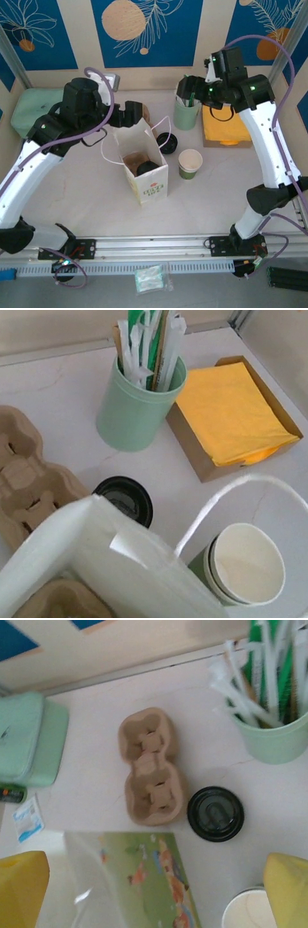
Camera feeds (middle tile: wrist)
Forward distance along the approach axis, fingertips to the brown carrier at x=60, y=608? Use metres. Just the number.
0.202

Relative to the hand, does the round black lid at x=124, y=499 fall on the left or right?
left

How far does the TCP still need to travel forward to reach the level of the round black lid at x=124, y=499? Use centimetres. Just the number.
32.8

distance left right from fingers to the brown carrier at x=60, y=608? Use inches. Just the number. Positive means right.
-3.6

